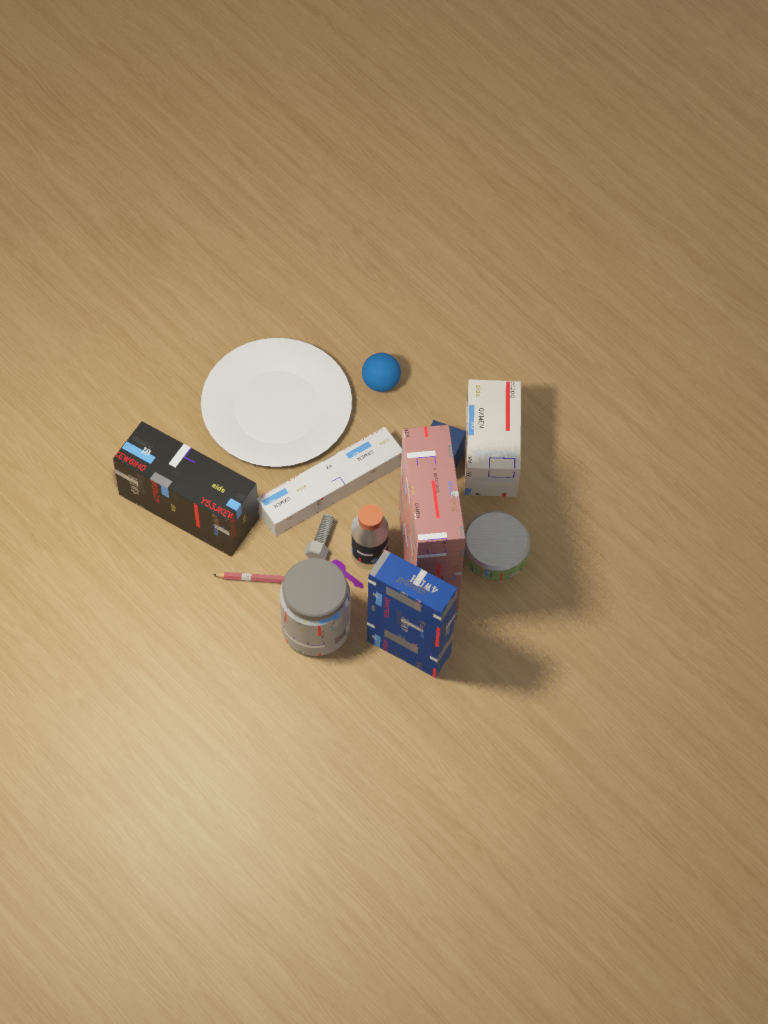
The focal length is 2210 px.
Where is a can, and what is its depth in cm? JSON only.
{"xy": [496, 545], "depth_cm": 277.9}
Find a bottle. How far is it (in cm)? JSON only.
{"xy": [369, 536], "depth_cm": 273.0}
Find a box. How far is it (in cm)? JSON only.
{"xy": [493, 438], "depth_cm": 281.1}
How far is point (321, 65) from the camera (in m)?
3.188
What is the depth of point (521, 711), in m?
2.709
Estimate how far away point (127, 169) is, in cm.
309.3
